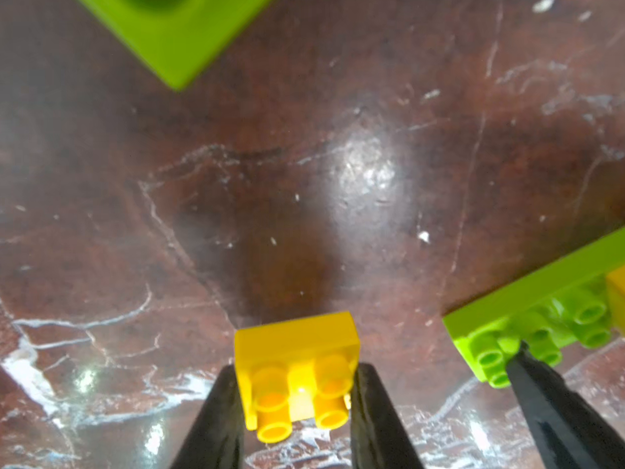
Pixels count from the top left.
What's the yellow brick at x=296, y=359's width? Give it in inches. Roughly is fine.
1
